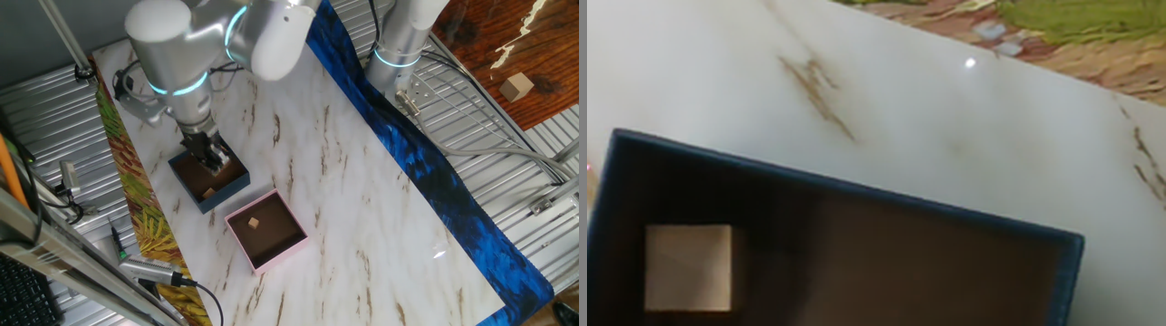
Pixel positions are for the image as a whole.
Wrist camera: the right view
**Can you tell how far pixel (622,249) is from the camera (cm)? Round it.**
28 centimetres

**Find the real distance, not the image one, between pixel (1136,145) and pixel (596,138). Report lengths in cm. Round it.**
21 centimetres

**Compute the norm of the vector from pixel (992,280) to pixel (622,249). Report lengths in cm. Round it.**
13 centimetres

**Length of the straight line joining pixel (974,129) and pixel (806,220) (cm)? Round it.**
7 centimetres

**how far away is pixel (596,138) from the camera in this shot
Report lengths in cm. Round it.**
32 centimetres

